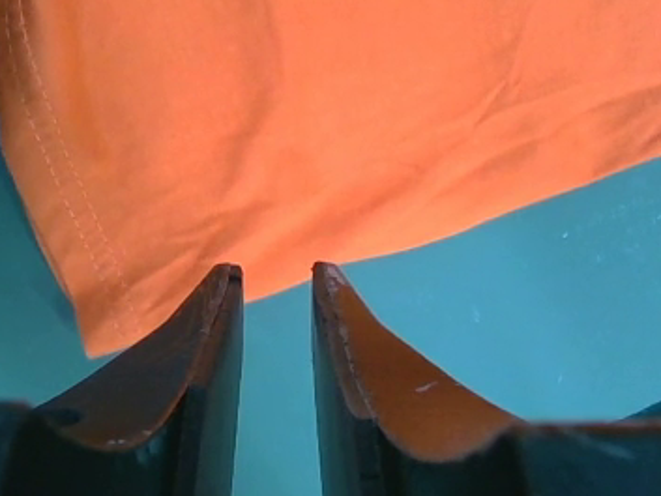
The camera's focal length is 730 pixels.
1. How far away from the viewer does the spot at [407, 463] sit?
Roughly 1.8in
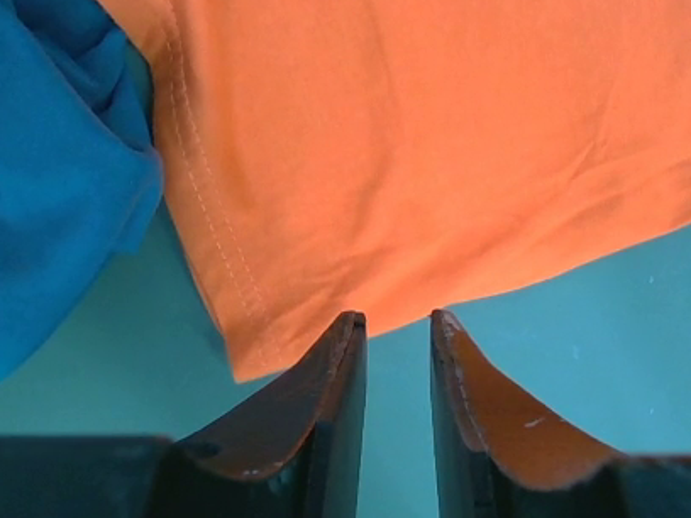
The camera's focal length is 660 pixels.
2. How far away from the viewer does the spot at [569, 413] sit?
Roughly 10.5in
